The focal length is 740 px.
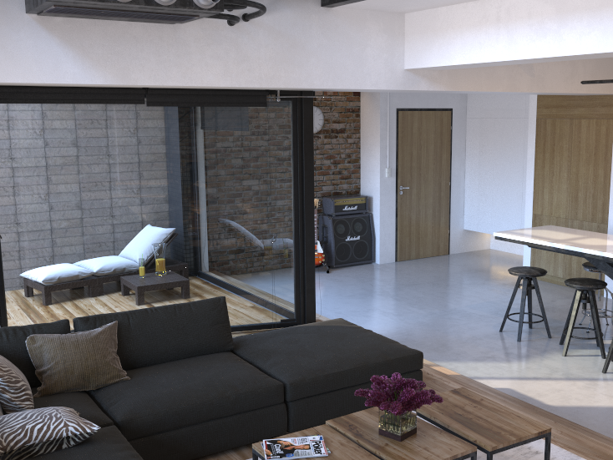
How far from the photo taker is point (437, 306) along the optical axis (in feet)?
26.0

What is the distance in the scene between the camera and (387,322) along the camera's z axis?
24.1 feet

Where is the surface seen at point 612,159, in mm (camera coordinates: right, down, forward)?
(3353, -771, 7951)

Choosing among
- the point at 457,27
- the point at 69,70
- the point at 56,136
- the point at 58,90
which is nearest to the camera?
the point at 69,70

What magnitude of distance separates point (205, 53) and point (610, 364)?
4.06m

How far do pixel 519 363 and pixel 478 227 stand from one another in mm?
4800

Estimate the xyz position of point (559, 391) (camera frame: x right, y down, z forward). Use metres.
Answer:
(1.90, 1.21, 5.44)

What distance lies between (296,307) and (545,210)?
3.86 metres

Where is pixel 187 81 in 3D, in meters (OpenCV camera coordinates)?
(-0.83, -1.03, 5.25)

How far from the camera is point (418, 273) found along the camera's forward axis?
31.5 ft

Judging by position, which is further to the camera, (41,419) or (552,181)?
(552,181)

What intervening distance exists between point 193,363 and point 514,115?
6805mm

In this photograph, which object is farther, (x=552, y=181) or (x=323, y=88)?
(x=552, y=181)

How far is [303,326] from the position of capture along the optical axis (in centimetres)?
525

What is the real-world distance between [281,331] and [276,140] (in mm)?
1892

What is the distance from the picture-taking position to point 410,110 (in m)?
10.2

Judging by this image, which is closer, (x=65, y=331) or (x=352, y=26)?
(x=65, y=331)

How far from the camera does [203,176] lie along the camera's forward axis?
6.25m

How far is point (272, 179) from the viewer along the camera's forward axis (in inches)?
252

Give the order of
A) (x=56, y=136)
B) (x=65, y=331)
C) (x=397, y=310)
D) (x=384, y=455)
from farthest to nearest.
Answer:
1. (x=397, y=310)
2. (x=56, y=136)
3. (x=65, y=331)
4. (x=384, y=455)

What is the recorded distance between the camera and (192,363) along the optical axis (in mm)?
4510

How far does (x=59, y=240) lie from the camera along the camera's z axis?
6.07 meters

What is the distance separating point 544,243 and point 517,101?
3736 mm
